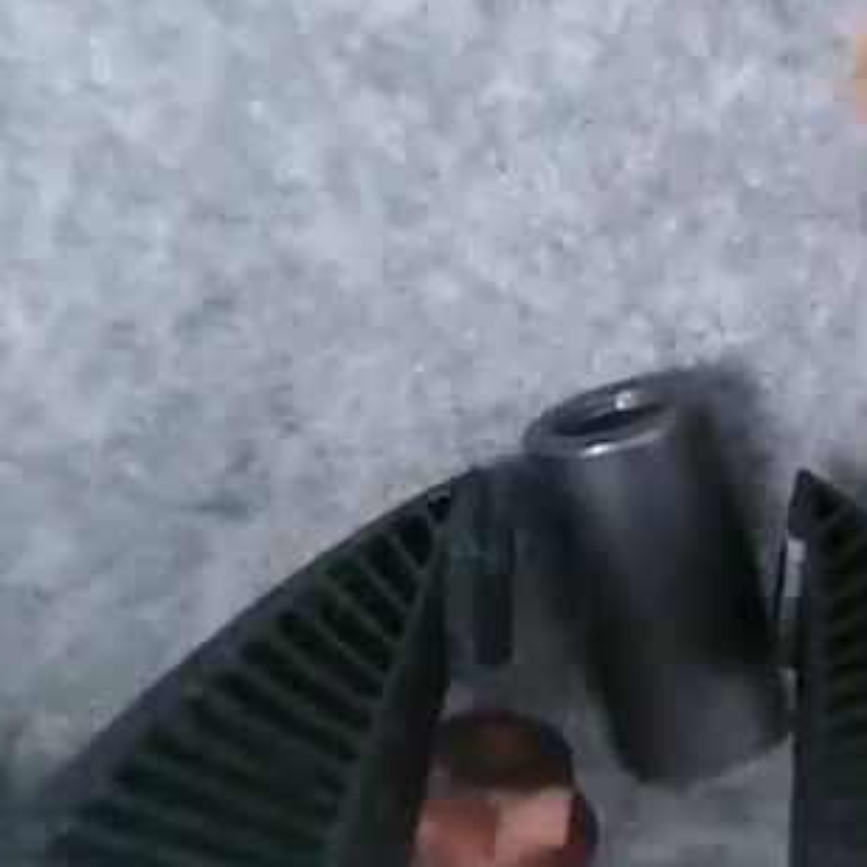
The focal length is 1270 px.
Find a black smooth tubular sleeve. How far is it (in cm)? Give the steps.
Position in the image: (657, 615)
Edges: (595, 389), (732, 768)
Apparent size = √((732 - 595)² + (768 - 389)²) = 403 px
Actual size ≈ 3.7 cm
Depth = focal length · actual size / apparent size = 1270 · 3.7 / 403 = 11.7 cm
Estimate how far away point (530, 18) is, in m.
0.12
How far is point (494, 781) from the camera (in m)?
0.12
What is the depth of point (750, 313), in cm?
12.7
